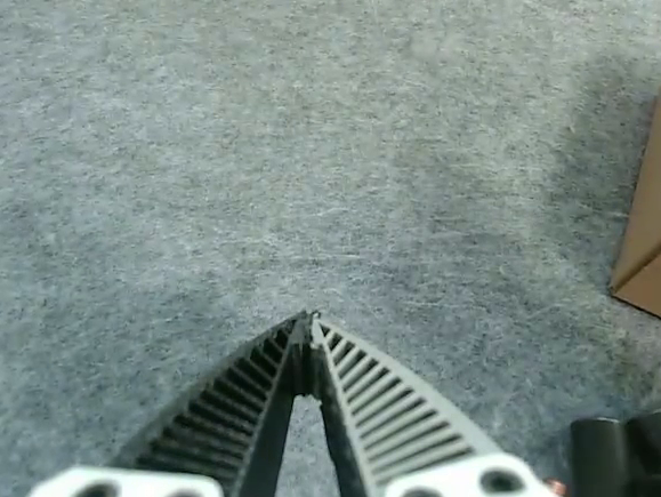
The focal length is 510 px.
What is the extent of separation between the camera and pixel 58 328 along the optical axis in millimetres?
200

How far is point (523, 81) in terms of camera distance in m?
0.29

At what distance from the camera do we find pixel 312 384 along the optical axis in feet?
0.39

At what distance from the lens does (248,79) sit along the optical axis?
0.28m

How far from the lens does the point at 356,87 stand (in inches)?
11.05

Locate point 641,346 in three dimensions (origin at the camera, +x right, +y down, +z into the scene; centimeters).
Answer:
(12.2, 3.9, 20.2)

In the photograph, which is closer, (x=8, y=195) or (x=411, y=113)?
(x=8, y=195)

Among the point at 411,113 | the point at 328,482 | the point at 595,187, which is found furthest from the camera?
the point at 411,113

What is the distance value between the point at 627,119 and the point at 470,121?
0.09m

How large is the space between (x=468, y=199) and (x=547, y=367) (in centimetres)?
8.3

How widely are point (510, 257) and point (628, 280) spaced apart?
4.5 centimetres

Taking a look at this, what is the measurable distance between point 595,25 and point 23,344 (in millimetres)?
354

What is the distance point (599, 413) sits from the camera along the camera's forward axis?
187 millimetres

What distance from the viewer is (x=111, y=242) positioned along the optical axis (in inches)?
8.76

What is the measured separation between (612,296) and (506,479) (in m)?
0.17

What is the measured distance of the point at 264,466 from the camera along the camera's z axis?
0.09 m

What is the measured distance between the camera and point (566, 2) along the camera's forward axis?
0.33m

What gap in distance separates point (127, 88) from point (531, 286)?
0.738 ft

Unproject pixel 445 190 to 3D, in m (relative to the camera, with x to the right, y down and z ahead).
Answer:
(0.055, -0.028, 0.243)

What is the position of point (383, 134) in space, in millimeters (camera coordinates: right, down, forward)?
(27, -58, 262)

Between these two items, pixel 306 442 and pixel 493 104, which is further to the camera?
pixel 493 104

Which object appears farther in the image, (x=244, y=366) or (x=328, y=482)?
(x=328, y=482)

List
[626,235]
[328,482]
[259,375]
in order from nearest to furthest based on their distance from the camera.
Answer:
[259,375] → [328,482] → [626,235]
